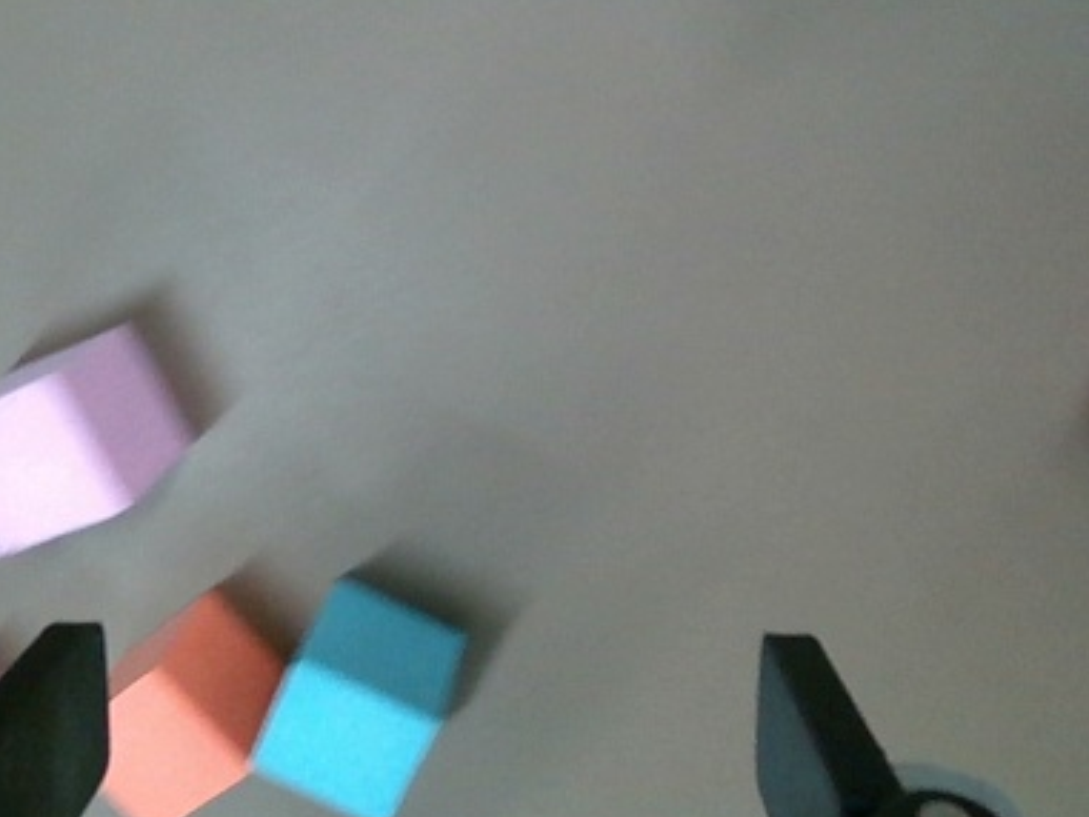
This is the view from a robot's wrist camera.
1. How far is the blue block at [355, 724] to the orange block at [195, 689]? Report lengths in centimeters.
around 8.0 cm
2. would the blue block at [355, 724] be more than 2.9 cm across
yes
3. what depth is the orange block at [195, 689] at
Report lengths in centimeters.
around 46.8 cm
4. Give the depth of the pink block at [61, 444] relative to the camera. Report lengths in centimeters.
around 41.7 cm
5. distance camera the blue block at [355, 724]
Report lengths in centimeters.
around 43.4 cm
